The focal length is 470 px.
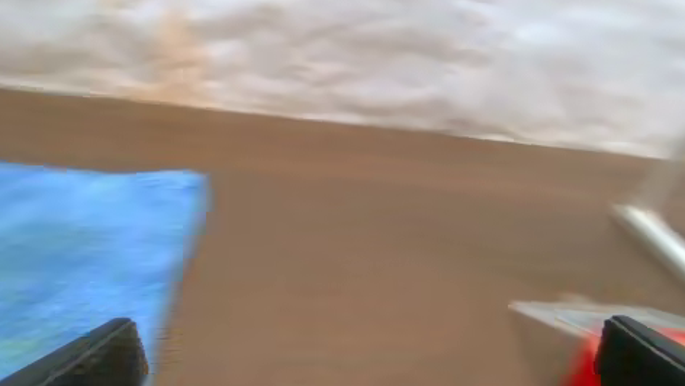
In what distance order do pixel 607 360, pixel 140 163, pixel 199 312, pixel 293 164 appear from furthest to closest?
1. pixel 293 164
2. pixel 140 163
3. pixel 199 312
4. pixel 607 360

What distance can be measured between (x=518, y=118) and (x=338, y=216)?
1.158ft

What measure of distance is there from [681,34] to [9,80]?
866mm

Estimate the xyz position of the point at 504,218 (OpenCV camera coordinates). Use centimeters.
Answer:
(16.8, 2.6, 48.3)

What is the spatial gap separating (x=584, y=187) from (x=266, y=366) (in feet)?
1.51

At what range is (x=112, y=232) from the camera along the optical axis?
0.37 m

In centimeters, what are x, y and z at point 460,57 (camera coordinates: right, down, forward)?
(15.4, -17.7, 60.2)

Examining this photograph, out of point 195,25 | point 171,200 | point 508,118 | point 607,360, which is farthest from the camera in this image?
point 508,118

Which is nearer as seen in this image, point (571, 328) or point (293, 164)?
point (571, 328)

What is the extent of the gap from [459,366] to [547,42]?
0.47 metres

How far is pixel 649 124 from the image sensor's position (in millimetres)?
678

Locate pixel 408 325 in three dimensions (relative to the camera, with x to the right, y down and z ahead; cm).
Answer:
(4.7, 9.4, 33.8)

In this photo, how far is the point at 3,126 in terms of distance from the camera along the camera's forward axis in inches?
19.01

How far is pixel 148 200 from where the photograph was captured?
0.41m

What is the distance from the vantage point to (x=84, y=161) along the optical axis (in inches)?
17.74

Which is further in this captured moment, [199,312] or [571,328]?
[571,328]

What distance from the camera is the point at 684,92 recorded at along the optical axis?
0.66 metres

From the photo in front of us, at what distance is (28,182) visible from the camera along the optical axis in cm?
40.5

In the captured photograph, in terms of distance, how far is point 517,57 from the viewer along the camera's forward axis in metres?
0.61

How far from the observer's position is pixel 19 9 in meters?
0.53

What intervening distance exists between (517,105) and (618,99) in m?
0.15

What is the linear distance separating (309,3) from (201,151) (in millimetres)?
219

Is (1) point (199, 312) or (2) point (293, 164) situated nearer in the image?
(1) point (199, 312)
